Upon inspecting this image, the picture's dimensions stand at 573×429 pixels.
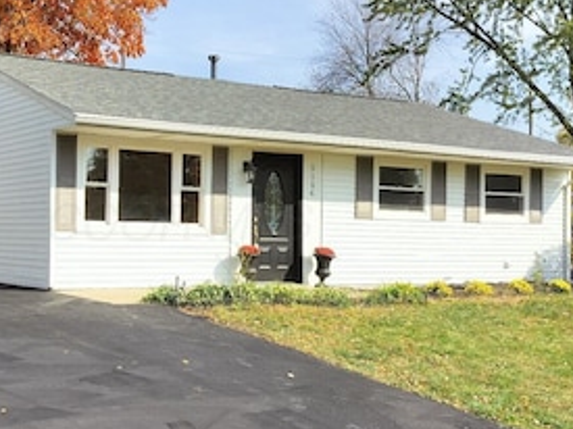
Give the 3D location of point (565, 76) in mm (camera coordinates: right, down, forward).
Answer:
(10324, -5192, 33025)

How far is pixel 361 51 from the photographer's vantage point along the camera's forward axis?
37915mm

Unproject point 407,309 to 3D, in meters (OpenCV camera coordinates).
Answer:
(1.62, 1.30, 11.76)

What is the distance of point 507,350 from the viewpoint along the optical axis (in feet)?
30.7

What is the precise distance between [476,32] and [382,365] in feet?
88.3

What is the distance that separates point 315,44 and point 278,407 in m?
33.5

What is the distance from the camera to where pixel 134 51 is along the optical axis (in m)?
23.5

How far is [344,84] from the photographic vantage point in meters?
37.7

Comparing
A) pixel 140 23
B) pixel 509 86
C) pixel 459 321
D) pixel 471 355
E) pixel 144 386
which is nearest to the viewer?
pixel 144 386

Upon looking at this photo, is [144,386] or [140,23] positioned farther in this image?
[140,23]

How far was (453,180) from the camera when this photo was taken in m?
15.9

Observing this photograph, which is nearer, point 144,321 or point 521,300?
point 144,321

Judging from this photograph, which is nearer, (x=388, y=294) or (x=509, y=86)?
(x=388, y=294)

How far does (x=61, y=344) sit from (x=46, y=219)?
422 cm

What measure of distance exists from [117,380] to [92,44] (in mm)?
17906

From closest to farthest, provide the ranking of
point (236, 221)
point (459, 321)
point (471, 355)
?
point (471, 355), point (459, 321), point (236, 221)

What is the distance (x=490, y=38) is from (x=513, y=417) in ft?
92.2

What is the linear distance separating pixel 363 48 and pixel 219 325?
98.4 feet

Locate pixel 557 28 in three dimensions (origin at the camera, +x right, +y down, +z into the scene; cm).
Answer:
(946, -660, 3117)

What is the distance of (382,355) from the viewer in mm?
8494

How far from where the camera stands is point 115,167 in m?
12.0

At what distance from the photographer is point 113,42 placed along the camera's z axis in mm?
23101

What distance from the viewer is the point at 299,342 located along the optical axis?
8734mm
